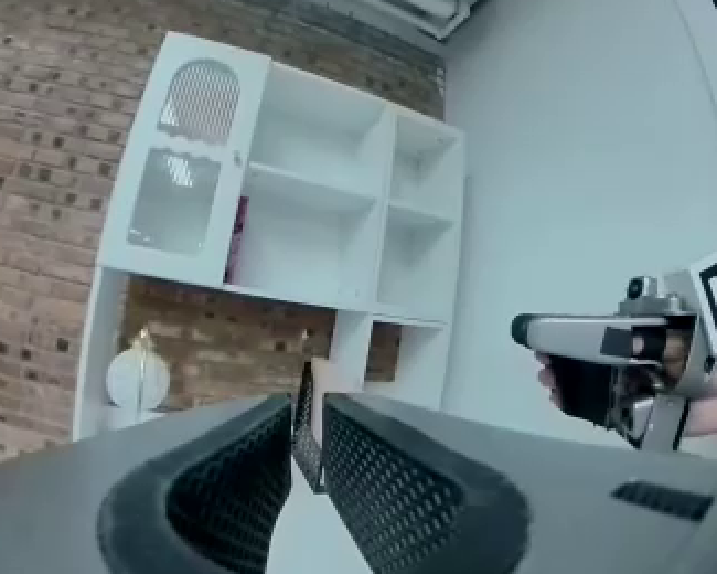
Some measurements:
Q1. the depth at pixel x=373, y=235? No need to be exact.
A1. About 966 millimeters from the camera.

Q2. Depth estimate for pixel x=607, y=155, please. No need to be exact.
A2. About 858 millimeters.

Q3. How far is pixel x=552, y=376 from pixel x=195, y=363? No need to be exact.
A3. approx 1044 millimeters

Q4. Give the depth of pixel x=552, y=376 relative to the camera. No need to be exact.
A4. About 272 millimeters from the camera.

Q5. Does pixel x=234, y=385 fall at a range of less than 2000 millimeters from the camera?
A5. yep

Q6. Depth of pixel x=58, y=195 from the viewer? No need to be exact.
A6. About 788 millimeters from the camera.

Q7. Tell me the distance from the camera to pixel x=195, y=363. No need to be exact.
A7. Roughly 1026 millimeters from the viewpoint.

